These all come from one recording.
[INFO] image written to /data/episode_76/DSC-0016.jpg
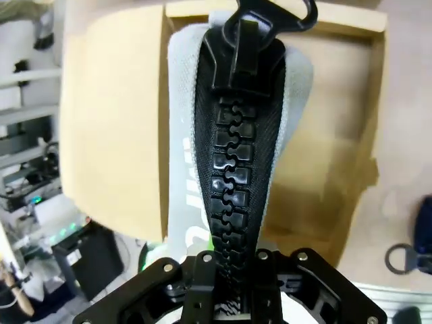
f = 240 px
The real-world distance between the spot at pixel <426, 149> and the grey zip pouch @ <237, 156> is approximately 0.249 m.
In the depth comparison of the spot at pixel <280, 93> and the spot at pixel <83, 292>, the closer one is the spot at pixel <280, 93>.
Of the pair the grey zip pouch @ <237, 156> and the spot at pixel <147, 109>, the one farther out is the spot at pixel <147, 109>.
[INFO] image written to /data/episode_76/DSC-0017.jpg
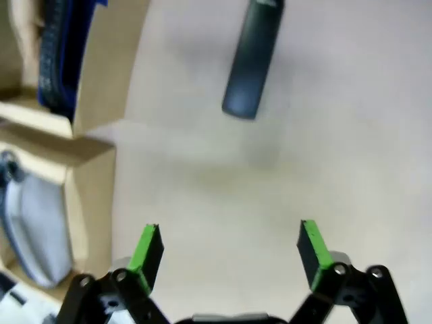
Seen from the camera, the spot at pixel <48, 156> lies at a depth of 0.199 m.
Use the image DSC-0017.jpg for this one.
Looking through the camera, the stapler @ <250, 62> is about 0.173 m away.
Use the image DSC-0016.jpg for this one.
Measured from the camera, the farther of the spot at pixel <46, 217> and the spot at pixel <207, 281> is the spot at pixel <46, 217>.
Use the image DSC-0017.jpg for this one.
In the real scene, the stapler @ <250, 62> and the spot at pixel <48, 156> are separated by 0.202 m, point to point.
